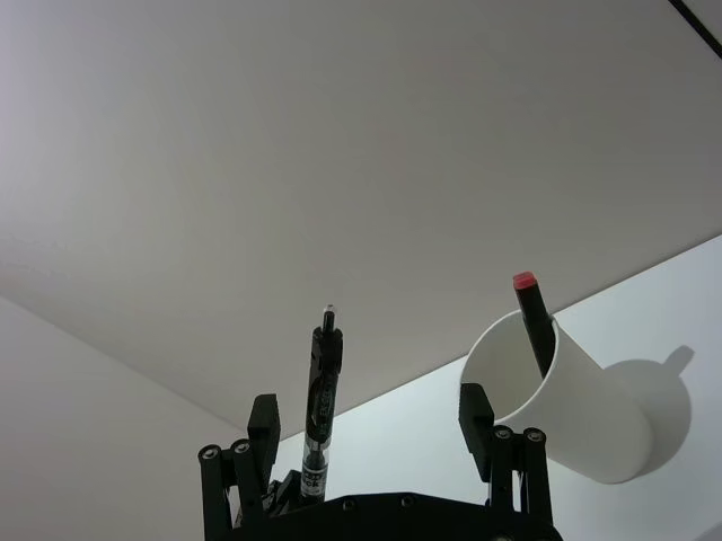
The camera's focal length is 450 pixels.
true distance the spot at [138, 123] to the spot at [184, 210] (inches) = 4.2
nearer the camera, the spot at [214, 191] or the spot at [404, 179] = spot at [404, 179]
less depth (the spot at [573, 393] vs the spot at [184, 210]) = spot at [573, 393]
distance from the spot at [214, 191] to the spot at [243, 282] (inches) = 5.6
